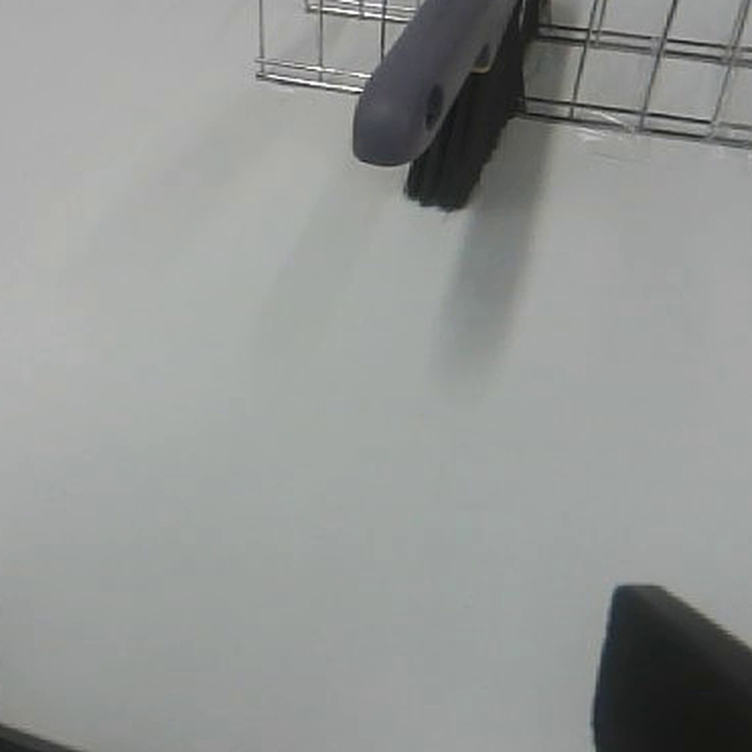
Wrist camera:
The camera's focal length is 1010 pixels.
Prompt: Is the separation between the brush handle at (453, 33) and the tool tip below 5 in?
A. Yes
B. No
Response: B

